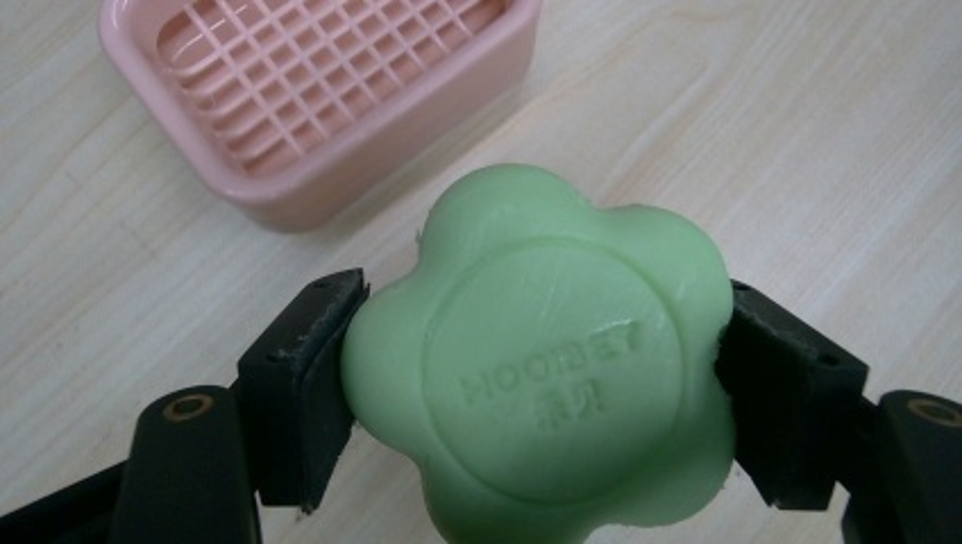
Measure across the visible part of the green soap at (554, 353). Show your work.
Real size: about 5.9 cm
Endpoints: (343, 357), (715, 350)
Size in pixels = sqrt((715 - 343)^2 + (357 - 350)^2) = 372 px
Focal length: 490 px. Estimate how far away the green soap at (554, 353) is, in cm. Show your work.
Depth = focal length * real size / size in pixels = 490 * 5.9 / 372 = 7.8 cm
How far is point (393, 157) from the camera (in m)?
0.16
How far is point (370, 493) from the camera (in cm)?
16.2
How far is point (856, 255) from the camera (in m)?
0.18
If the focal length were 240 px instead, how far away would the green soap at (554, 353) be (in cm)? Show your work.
Depth = focal length * real size / size in pixels = 240 * 5.9 / 372 = 3.8 cm
